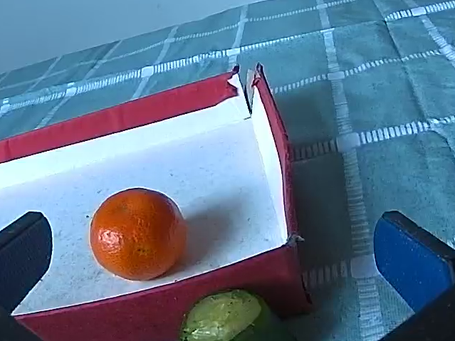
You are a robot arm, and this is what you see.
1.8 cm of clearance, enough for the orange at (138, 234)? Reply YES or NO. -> NO
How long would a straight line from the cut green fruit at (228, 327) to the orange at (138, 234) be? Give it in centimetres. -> about 7.3 cm
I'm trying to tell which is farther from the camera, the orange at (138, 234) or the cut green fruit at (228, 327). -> the orange
